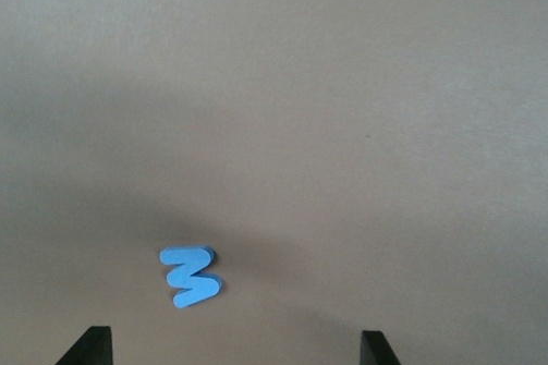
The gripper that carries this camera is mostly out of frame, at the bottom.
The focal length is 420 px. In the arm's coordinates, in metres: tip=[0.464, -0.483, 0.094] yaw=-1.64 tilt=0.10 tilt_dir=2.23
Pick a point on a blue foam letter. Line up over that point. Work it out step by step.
Blue foam letter: at (198, 287)
Where the gripper would land: (259, 265)
Gap right in the picture: about -0.037 m
Gap up in the picture: about -0.012 m
Picture right, in the arm's axes = (cos(yaw), sin(yaw)) = (cos(-1.64), sin(-1.64)) = (-0.069, -0.998)
Picture up, in the arm's axes = (-sin(yaw), cos(yaw)) = (0.998, -0.069)
Move = gap right * picture right + gap up * picture up = -0.037 * (-0.069, -0.998) + (-0.012) * (0.998, -0.069) = (-0.009, 0.038) m
Goal = tip + move = (0.464, -0.483) + (-0.009, 0.038) = (0.455, -0.445) m
Length of the move = sqrt((-0.009)^2 + 0.038^2) = 0.039 m
Lined up before moving (within 0.02 m)? 0.039 >= 0.02, so no
